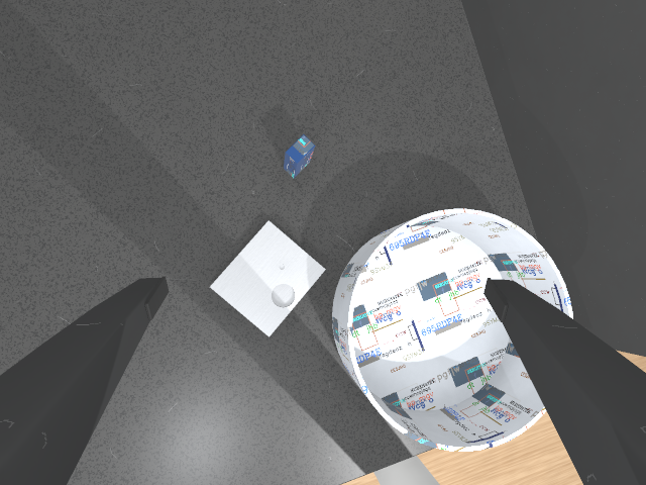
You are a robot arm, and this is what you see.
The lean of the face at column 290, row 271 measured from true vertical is 89°.
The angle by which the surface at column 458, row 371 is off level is 0°.
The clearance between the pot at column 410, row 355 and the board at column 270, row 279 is 2.3 cm.
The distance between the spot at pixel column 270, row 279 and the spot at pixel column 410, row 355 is 20.3 cm.
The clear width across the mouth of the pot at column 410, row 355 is 23.7 cm.
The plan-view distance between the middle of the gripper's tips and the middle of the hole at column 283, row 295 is 2.2 cm.
